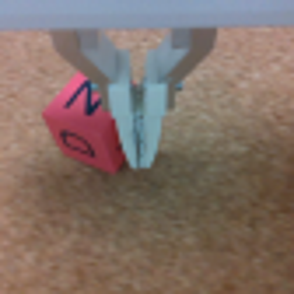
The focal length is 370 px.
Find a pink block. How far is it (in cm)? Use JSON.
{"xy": [78, 124], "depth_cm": 16.6}
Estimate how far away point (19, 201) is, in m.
0.188
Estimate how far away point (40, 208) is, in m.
0.185
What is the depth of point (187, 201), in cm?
18.2
